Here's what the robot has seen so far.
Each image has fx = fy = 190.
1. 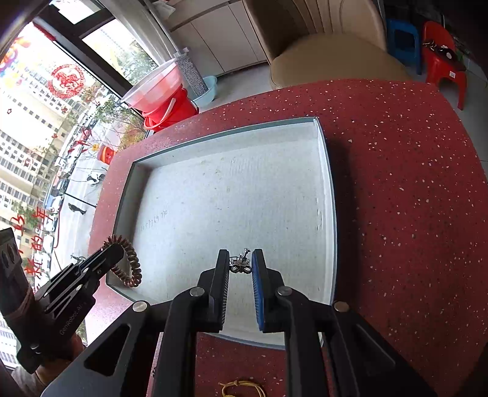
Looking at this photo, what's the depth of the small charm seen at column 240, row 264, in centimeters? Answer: About 12.8 cm.
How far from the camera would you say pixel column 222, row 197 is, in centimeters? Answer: About 21.5 cm.
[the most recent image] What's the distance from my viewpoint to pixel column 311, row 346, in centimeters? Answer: About 4.5 cm.
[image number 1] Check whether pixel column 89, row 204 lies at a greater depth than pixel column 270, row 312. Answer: Yep.
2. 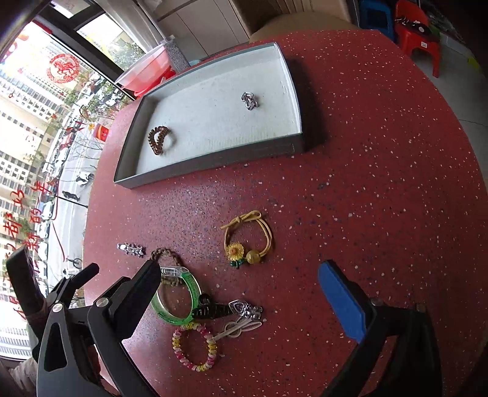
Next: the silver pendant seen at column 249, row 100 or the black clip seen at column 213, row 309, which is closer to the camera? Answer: The black clip.
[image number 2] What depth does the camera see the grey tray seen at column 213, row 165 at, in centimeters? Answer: About 21.7 cm.
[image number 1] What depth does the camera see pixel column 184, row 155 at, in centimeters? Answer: About 25.6 cm.
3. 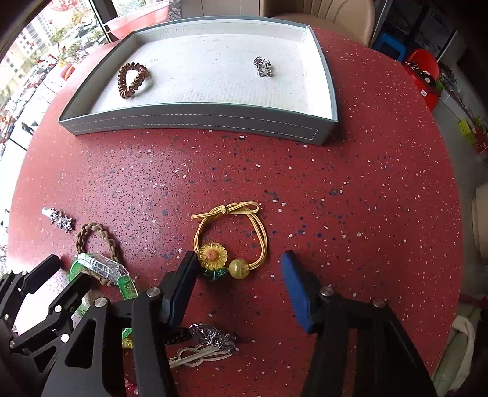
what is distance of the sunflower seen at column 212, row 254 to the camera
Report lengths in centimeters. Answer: About 11.7 cm.
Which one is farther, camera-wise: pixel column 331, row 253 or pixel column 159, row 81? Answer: Pixel column 159, row 81.
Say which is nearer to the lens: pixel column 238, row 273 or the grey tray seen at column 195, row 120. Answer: Pixel column 238, row 273.
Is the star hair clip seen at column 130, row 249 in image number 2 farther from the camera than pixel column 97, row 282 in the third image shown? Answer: Yep.
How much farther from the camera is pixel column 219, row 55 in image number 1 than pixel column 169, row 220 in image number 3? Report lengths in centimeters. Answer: 93.0 cm.
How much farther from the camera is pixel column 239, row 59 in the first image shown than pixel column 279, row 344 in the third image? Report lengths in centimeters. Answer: 99.4 cm.
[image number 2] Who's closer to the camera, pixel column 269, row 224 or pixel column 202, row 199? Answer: Pixel column 269, row 224.
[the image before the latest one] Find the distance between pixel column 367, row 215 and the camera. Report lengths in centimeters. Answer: About 14.7 cm.
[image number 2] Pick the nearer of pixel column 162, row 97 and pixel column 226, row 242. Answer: Pixel column 226, row 242.
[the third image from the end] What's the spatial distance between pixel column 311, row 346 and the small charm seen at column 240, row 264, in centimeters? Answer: About 8.6 cm.
